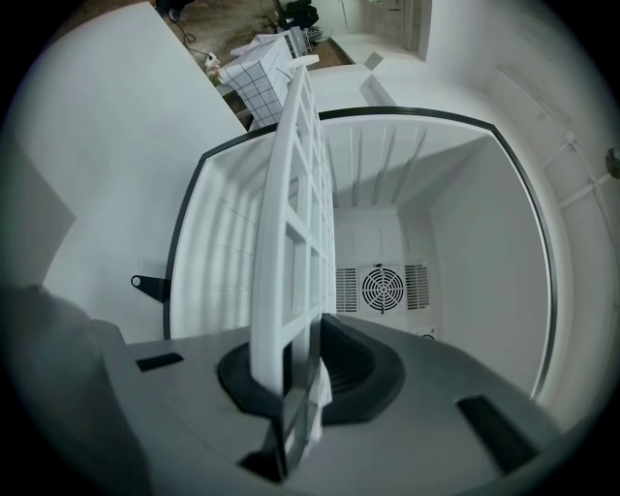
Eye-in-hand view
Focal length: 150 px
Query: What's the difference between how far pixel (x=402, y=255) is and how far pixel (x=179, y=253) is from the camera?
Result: ~12.7 centimeters
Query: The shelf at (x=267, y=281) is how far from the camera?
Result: ~5.0 centimeters
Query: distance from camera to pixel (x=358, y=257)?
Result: ~29.0 centimeters
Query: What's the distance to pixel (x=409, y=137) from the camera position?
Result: ~14.0 centimeters
